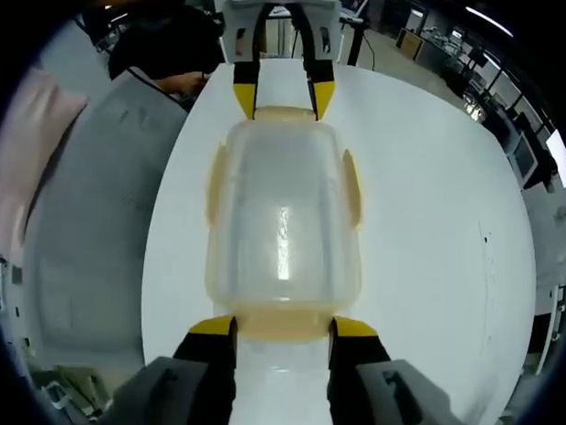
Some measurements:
Say which is more distant from the camera: point 301,159 or point 327,95.
Point 301,159.
So how far away from us is point 379,136 in this picture? Give it in cm.
28.7 cm.
In this image, is point 154,154 over 10 cm away from the camera?
Yes.
Distance of point 249,324 from the lens? Give it in cm.
10.6 cm.
Who is nearer to the camera, point 428,197 or point 353,66?
Point 428,197.
What is the distance between point 327,95 and point 428,197, measured point to point? Give it in cm.
22.7 cm.
what's the real distance point 249,324 to point 154,154
Give it in cm.
32.1 cm.
